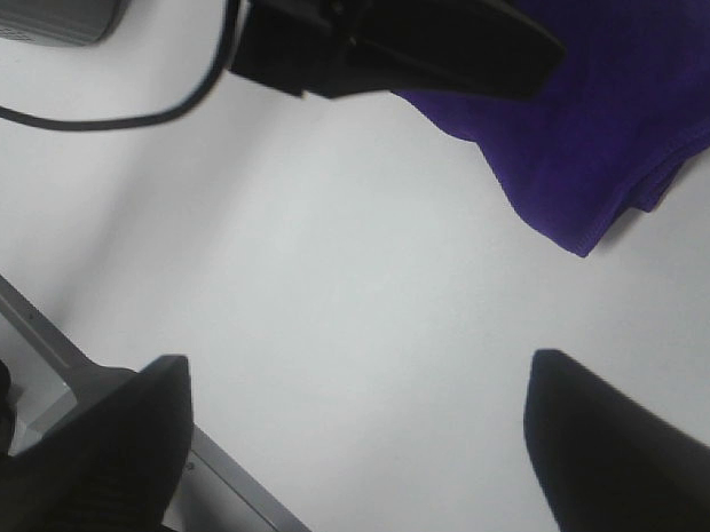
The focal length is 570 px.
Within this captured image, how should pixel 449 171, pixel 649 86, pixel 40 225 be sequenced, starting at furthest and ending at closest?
pixel 40 225
pixel 449 171
pixel 649 86

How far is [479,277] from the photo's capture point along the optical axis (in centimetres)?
33.1

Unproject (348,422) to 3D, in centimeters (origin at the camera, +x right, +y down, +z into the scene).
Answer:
(-0.4, 10.2, 37.9)

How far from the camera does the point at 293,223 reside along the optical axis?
15.08 inches

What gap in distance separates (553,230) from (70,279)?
15.53 inches

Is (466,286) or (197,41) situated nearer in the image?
(466,286)

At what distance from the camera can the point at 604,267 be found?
301 mm

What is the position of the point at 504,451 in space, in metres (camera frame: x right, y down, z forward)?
(0.086, 0.106, 0.335)

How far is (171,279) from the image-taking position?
437mm

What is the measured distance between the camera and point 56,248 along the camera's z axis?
0.492 m

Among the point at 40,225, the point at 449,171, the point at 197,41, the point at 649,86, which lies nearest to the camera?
the point at 649,86

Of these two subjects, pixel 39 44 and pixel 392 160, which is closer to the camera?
pixel 392 160

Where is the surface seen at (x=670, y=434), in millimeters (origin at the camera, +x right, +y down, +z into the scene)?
(47, 25, 87)

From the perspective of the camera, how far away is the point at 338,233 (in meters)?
0.369

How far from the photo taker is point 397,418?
1.190ft

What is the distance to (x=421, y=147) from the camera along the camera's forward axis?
1.109 ft

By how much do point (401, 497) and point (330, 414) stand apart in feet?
0.221

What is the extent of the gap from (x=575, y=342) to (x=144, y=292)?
315mm

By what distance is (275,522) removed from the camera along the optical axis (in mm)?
413

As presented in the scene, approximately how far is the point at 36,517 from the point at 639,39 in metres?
0.275

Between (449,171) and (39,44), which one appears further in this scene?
(39,44)

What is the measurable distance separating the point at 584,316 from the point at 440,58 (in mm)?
196

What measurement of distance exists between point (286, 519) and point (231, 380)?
10.3 cm
